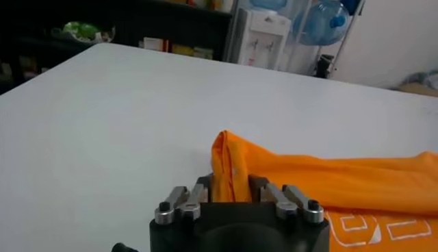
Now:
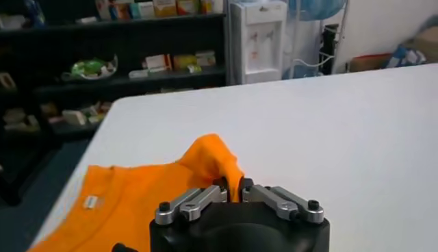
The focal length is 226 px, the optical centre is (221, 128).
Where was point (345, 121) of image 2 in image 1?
[323, 109]
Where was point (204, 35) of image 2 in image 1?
[207, 31]
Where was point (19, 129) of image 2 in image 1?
out of view
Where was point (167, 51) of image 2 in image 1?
[167, 37]
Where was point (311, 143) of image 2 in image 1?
[286, 115]
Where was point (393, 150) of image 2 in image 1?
[363, 138]
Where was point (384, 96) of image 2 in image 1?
[364, 102]
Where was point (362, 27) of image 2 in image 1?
[354, 66]
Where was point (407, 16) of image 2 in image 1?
[394, 67]
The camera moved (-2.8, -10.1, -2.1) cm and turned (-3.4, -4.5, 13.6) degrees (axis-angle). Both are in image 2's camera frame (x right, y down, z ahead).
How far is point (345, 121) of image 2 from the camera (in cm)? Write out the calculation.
In image 1: (323, 109)
Lens distortion: small
Without the rotation = (323, 109) rotated by (3.4, 4.5, -13.6) degrees = (337, 68)
Disparity in y = 68 - 121 = -53 px
Pixels from centre = 68 - 128 = -60 px
Depth = (focal length * move down - pixels from centre * move ahead) / disparity = (226 * (-10.1) - (-60) * (-2.1)) / (-53) = (-2282.6 - 126) / (-53) = -2408.6 / (-53) = 45.4 cm
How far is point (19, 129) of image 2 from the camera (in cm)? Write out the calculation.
In image 1: out of view, so can't triangulate
Depth by eye ≈ 176.9 cm
